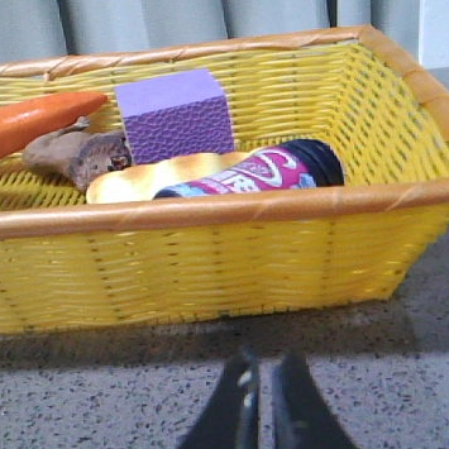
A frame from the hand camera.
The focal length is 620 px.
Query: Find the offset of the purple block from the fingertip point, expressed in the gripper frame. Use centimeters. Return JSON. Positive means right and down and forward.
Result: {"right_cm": -4.0, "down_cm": -1.2, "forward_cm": 24.4}
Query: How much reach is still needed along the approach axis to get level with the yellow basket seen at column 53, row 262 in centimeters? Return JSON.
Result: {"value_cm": 10.0}
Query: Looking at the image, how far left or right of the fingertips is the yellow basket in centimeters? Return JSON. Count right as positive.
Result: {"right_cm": -6.9}
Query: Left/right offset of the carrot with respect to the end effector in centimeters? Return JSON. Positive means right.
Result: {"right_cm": -16.1}
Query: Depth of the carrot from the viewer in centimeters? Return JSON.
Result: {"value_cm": 41.4}
